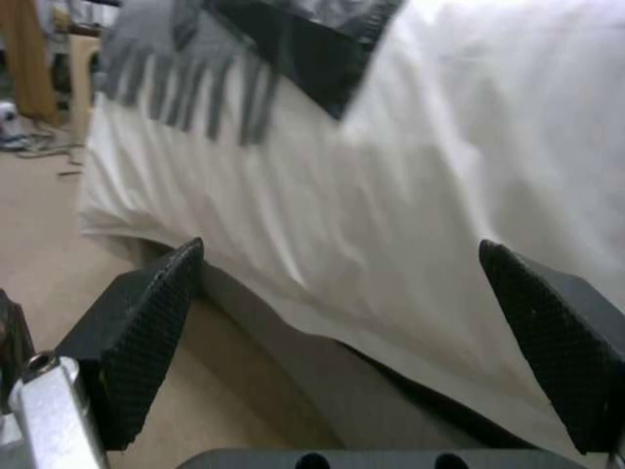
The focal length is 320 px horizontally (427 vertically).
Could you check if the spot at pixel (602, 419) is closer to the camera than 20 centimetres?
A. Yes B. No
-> A
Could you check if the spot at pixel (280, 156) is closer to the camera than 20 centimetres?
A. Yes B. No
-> B
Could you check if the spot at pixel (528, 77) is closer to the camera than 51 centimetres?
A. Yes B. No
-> A
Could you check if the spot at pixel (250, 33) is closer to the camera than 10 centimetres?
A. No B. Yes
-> A
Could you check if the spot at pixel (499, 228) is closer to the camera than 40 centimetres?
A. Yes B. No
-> A
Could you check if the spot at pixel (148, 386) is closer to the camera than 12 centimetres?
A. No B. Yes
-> B
